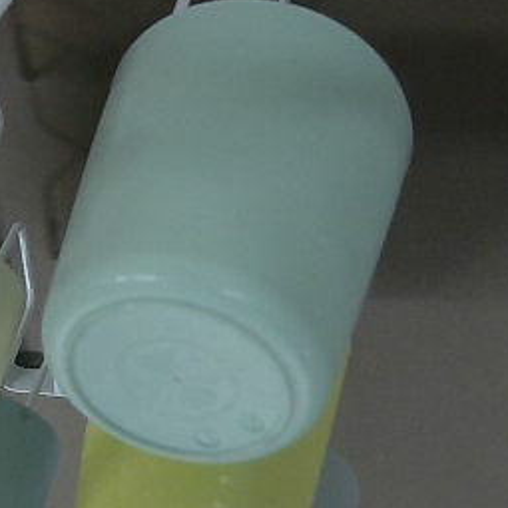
Input: How far should the jaws open to grab the cup located at (246, 172)?
Output: around 0.061 metres
Input: longest dimension the cup located at (246, 172)
Output: around 0.101 metres
